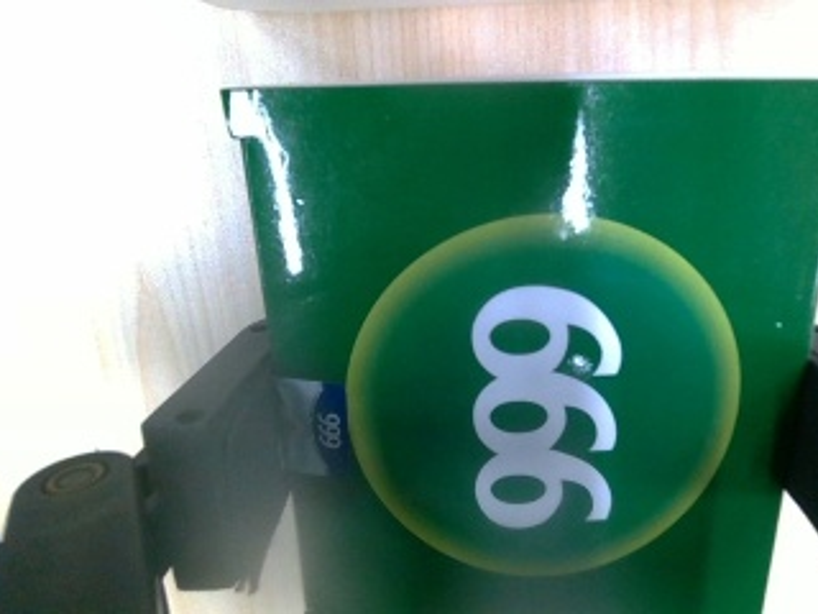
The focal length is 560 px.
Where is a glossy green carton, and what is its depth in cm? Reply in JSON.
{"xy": [540, 244], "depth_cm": 7.1}
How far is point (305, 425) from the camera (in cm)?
8.1
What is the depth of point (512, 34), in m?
0.132
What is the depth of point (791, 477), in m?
0.084
